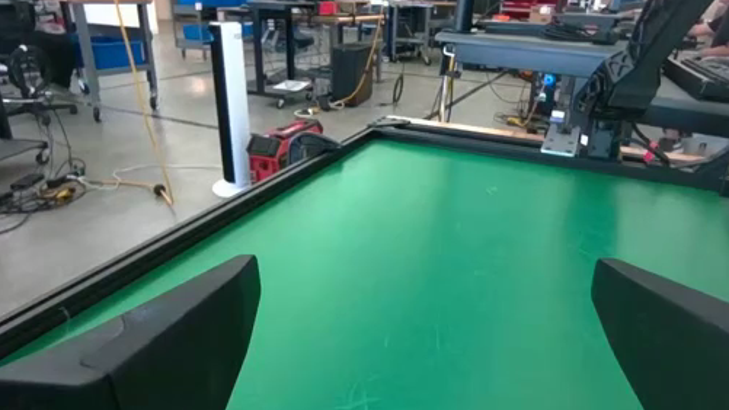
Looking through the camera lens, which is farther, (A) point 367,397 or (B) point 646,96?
(B) point 646,96

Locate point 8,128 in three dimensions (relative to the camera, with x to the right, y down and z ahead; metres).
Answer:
(-2.008, -0.432, 2.713)

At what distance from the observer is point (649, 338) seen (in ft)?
0.282

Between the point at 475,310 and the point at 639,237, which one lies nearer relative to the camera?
the point at 475,310

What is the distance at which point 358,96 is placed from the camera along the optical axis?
3.777 metres

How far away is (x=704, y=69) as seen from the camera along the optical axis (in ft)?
3.298

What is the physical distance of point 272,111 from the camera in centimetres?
354.1

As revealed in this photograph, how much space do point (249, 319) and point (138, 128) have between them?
12.078 feet

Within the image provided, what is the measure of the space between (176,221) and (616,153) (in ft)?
6.243

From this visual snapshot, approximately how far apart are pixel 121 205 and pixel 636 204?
89.39 inches

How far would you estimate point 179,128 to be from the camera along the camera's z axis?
3442 millimetres

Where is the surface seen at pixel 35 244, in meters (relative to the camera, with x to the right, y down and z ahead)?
(-1.329, 0.161, 1.955)

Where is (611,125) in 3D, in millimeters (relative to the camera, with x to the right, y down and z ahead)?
(364, -117, 672)

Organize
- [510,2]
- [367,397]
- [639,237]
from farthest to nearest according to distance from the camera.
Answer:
1. [510,2]
2. [639,237]
3. [367,397]

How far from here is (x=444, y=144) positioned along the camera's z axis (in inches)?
30.74

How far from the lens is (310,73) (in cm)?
444.2

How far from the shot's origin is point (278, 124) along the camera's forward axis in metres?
3.249

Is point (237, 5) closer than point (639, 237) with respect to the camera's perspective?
No

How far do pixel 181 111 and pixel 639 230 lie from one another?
12.054 feet

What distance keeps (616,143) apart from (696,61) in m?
0.639

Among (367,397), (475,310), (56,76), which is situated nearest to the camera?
(367,397)

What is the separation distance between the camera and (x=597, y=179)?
660 mm

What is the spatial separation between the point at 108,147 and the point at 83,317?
303.4cm
